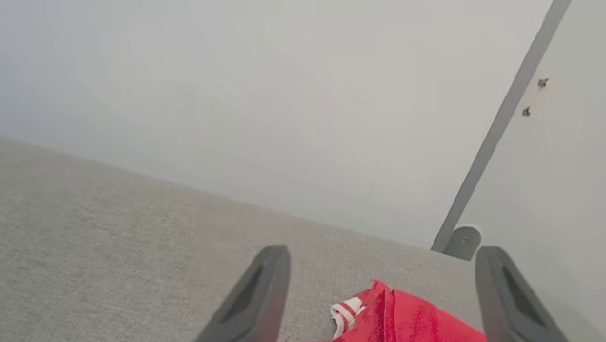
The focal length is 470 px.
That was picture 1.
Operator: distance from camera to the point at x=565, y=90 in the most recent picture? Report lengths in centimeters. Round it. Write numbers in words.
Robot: fifty-one centimetres
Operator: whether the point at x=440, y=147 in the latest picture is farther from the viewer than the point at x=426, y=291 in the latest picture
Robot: yes
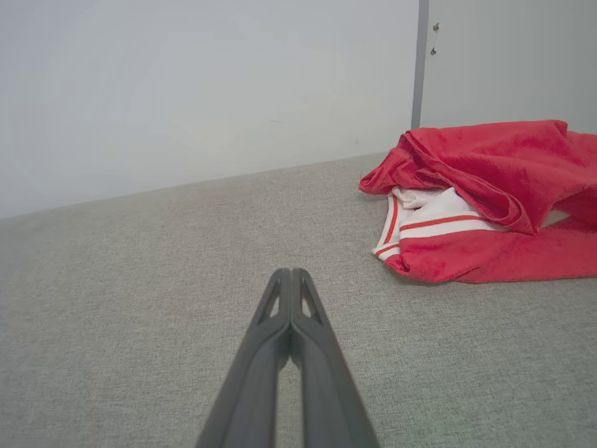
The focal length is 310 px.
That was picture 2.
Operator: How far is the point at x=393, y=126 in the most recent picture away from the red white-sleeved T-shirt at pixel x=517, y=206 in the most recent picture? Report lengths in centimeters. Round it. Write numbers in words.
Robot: forty-one centimetres
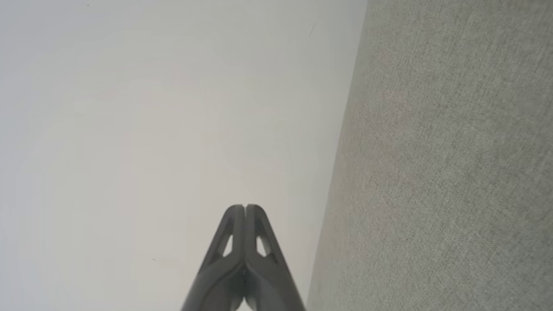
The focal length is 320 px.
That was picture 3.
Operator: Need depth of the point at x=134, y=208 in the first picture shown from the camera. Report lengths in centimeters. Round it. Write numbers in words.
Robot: thirty-five centimetres
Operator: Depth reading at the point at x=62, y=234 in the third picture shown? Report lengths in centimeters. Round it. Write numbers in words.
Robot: fifty-one centimetres
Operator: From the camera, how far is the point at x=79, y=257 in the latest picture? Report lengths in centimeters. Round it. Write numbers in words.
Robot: fifty-four centimetres
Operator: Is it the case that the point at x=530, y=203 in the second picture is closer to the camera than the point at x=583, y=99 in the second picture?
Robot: yes
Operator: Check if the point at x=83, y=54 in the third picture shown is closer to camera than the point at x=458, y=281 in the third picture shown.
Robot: no
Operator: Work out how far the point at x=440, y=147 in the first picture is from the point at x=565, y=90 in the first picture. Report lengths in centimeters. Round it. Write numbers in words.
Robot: sixteen centimetres
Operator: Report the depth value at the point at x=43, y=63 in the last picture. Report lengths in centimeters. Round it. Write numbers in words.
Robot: forty-one centimetres
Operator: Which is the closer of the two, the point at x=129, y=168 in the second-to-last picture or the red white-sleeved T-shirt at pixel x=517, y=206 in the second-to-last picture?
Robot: the red white-sleeved T-shirt at pixel x=517, y=206 in the second-to-last picture
